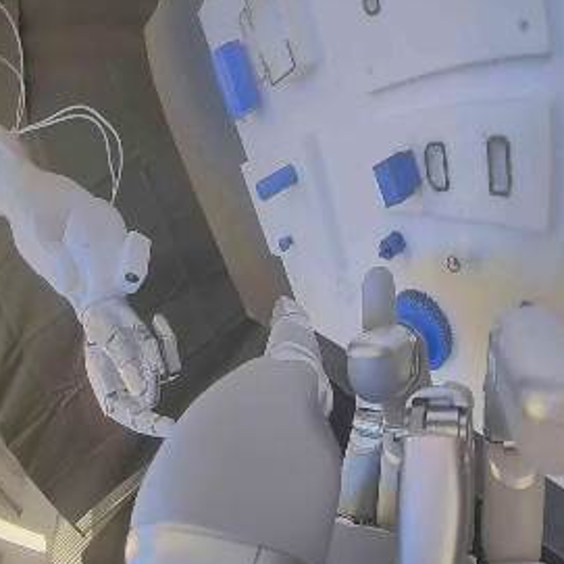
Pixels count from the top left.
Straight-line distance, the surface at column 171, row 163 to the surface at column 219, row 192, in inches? 24.2
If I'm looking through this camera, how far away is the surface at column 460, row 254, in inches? 6.2
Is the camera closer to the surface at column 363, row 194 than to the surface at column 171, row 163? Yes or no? Yes.
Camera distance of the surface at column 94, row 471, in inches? 41.0
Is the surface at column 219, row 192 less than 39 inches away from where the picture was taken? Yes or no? Yes.
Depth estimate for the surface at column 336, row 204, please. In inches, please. 10.1
